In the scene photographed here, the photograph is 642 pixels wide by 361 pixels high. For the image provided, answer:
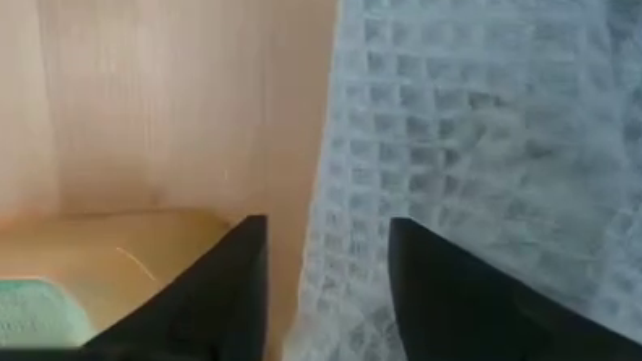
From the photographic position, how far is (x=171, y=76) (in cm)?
16.2

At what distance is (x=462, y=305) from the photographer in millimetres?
76

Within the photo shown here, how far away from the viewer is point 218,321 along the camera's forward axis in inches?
2.79

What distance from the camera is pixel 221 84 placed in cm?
15.6

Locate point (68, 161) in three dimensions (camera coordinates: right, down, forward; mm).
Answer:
(-95, -7, 190)

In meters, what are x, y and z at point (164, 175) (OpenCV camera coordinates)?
(-0.053, -0.002, 0.174)

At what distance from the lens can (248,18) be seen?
147mm

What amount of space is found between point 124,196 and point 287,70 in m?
0.080

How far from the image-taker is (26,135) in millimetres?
194

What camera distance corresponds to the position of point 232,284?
80 millimetres

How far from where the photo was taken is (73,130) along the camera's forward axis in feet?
0.604

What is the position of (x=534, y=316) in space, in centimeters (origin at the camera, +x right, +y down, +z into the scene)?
(2.7, 1.7, 7.0)

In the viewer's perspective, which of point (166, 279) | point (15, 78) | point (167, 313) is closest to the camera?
point (167, 313)

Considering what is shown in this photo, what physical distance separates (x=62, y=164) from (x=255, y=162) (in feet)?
0.275

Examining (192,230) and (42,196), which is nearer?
(192,230)

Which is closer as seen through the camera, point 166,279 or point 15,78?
point 166,279

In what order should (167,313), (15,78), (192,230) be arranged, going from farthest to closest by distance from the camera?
(15,78) → (192,230) → (167,313)

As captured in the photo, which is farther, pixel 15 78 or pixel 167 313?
pixel 15 78

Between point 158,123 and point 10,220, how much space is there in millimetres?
95

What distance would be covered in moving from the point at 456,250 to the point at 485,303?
0.020m

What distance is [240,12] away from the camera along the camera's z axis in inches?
5.80

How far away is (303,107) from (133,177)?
71 millimetres

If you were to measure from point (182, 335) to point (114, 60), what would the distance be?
0.436 ft
